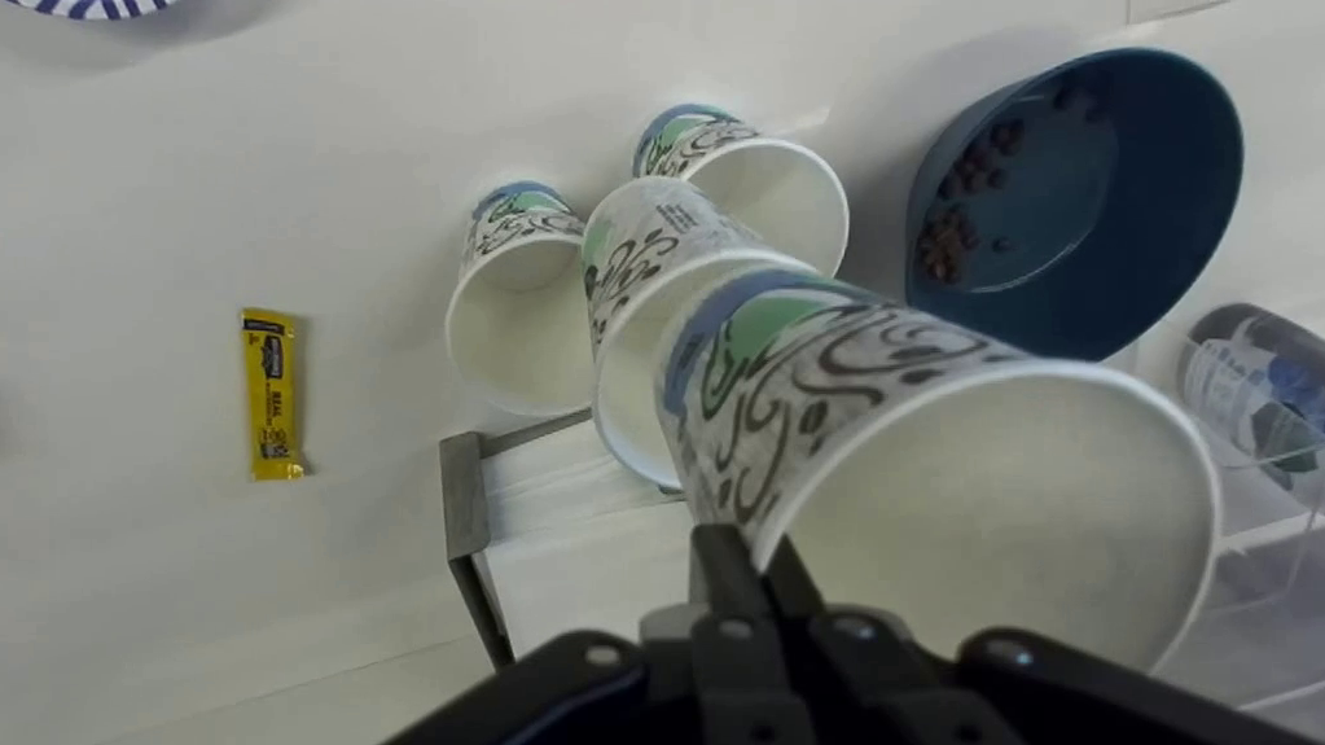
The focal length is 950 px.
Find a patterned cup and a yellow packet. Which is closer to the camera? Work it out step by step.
Patterned cup: pixel (978, 477), depth ≈ 20.4 cm
Yellow packet: pixel (271, 328), depth ≈ 50.4 cm
Comparison: 20.4 < 50.4
Closer to the camera: patterned cup
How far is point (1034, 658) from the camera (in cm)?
11.9
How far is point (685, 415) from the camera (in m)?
0.209
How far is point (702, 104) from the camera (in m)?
0.473
